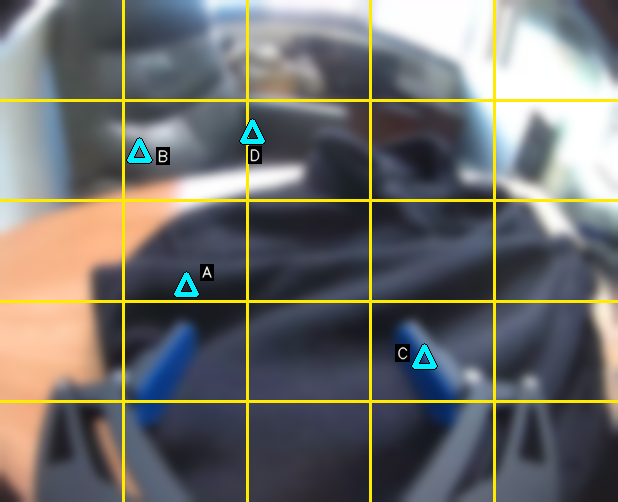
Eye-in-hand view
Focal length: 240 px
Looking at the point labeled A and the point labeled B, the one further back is the point labeled B.
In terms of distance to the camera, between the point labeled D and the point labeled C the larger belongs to the point labeled D.
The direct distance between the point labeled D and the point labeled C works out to 906 mm.
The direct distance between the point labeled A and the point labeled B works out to 577 mm.
